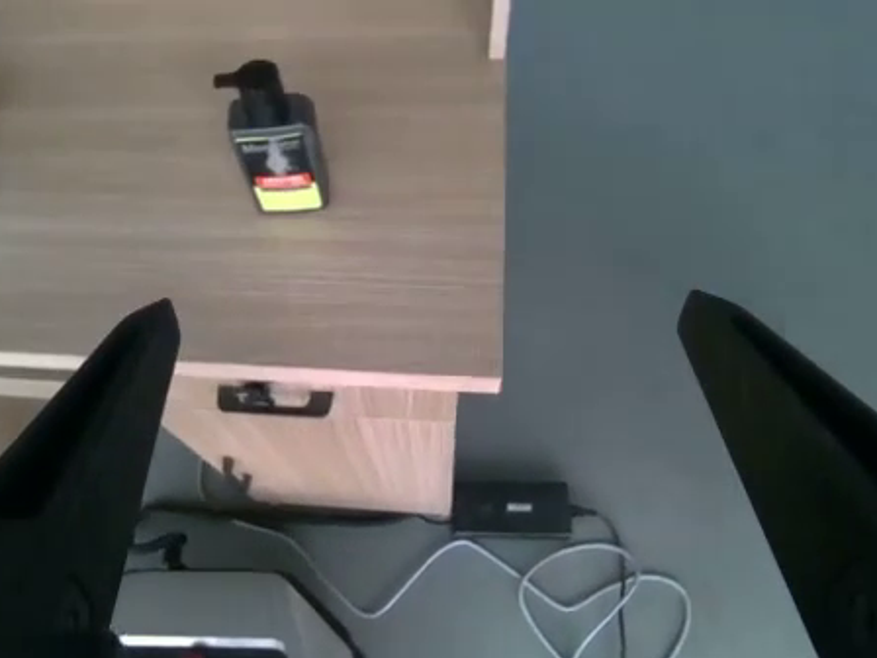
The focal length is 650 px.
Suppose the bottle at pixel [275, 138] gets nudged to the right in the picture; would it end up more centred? yes
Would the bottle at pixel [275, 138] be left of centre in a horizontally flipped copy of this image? no
